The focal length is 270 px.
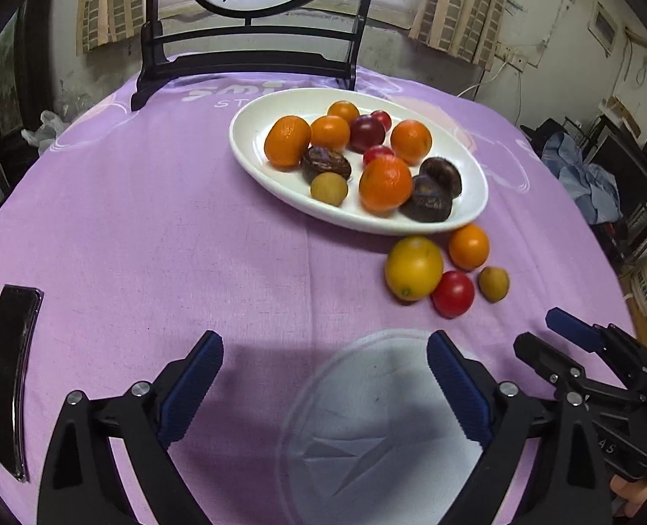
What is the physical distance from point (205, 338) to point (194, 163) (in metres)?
0.18

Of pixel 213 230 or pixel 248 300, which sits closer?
pixel 248 300

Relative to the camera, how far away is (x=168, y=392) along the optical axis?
6.8 cm

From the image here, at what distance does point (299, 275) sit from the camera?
0.17m

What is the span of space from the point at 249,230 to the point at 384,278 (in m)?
0.10

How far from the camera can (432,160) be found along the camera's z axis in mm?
205

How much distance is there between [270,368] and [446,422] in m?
0.11

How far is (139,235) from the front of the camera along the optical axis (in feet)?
0.54

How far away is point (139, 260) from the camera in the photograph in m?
0.15

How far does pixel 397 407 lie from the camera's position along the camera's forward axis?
0.426 ft

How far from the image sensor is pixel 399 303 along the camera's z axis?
16.9 centimetres

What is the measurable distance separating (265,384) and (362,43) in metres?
1.10

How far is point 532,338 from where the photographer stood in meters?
0.12

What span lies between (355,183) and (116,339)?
218mm

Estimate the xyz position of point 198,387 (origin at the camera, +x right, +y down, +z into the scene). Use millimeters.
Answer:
(-48, 48, 86)

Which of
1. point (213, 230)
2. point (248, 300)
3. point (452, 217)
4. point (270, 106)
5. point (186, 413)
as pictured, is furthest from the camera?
point (270, 106)

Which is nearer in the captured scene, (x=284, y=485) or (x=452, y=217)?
(x=284, y=485)

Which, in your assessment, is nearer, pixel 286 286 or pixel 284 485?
pixel 284 485

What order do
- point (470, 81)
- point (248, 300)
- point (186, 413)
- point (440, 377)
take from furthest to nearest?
1. point (470, 81)
2. point (248, 300)
3. point (440, 377)
4. point (186, 413)

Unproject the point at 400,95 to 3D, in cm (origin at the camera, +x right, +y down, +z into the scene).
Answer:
(13.7, -29.8, 39.2)

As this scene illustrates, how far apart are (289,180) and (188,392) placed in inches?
6.92

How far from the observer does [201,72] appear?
0.33 m

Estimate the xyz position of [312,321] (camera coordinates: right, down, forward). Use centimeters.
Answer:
(-0.7, 3.4, 15.3)
